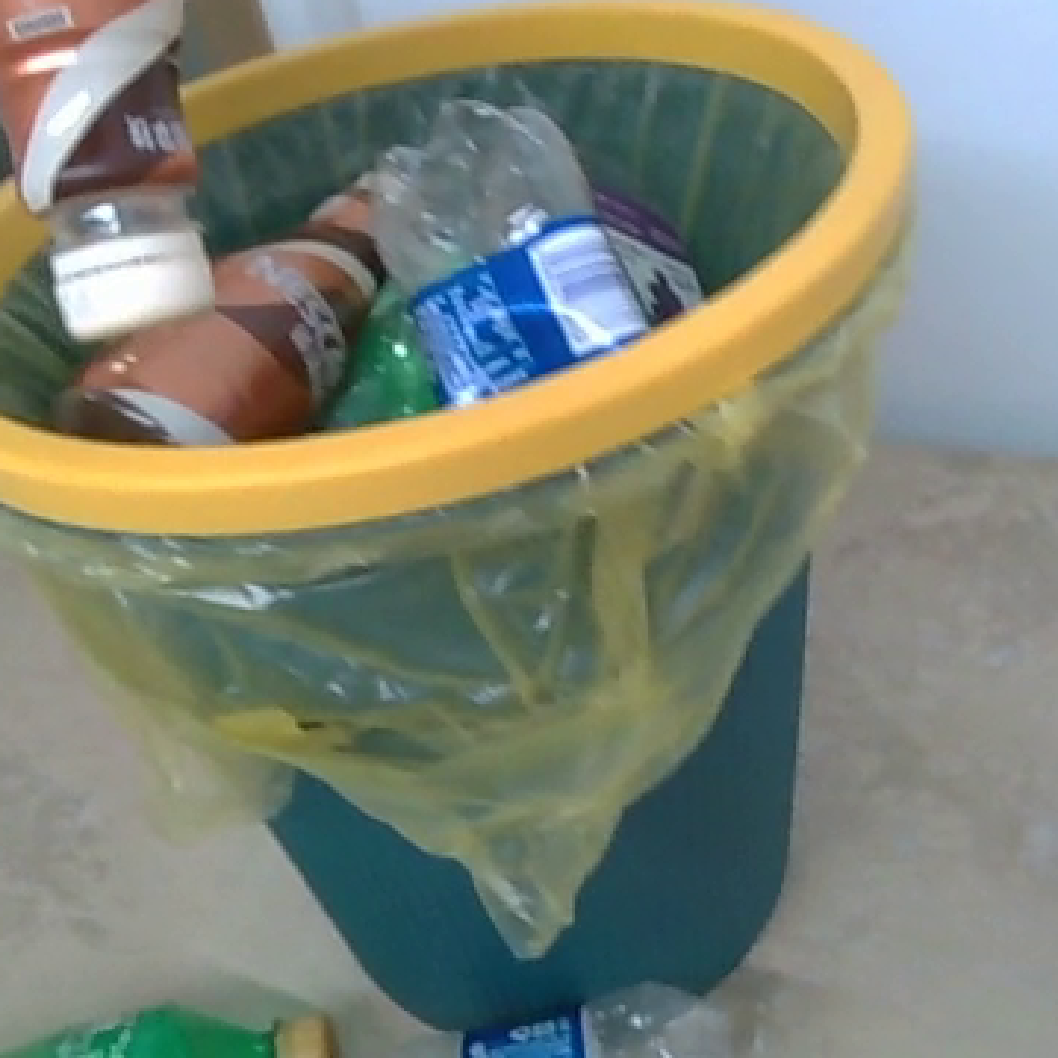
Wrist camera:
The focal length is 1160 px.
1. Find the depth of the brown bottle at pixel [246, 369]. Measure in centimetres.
About 33.2 cm.
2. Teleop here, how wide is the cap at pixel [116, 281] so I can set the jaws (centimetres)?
About 1.8 cm.
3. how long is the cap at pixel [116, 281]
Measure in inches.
About 1.3 in.
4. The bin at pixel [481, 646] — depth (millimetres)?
About 249 mm.
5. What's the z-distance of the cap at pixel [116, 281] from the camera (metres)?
About 0.242 m.
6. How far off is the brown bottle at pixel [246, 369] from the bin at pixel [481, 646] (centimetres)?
About 12.7 cm.
